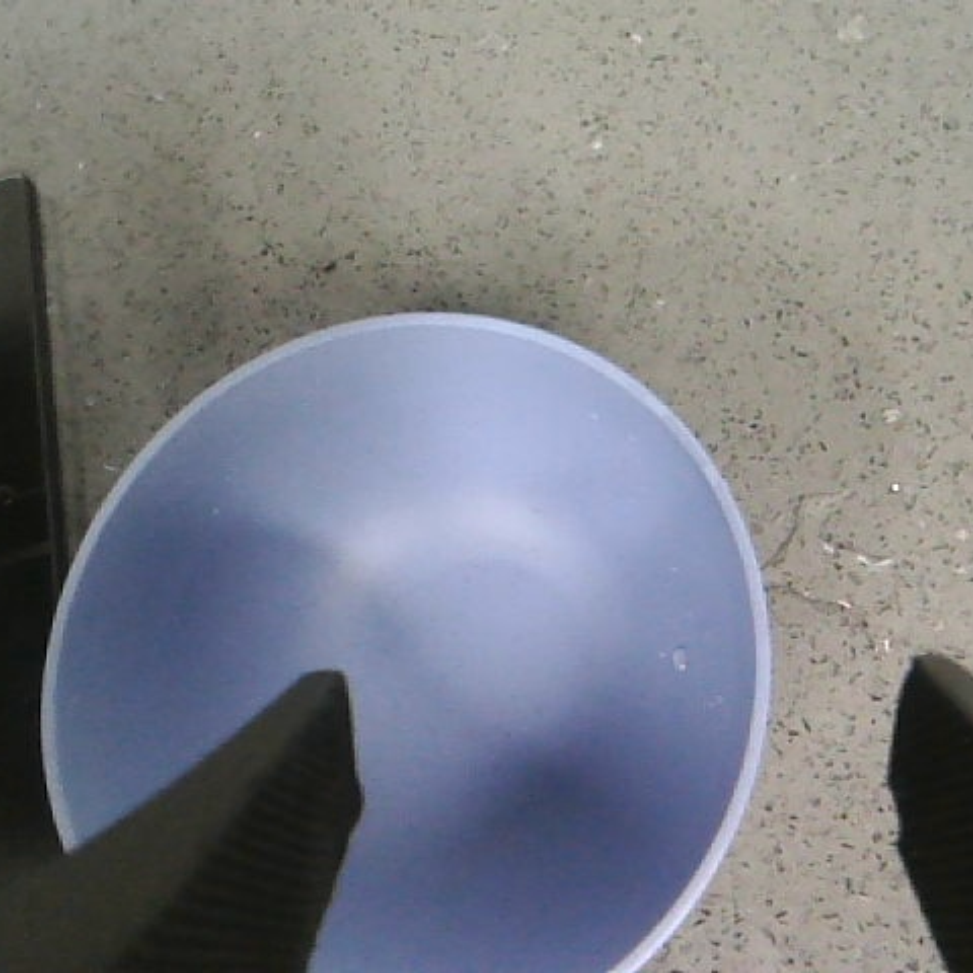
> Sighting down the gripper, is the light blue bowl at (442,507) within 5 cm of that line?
No.
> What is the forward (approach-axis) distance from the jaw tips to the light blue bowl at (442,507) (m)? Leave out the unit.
0.159
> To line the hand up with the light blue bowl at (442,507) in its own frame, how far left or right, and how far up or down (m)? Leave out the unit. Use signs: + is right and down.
(-0.052, 0.038)
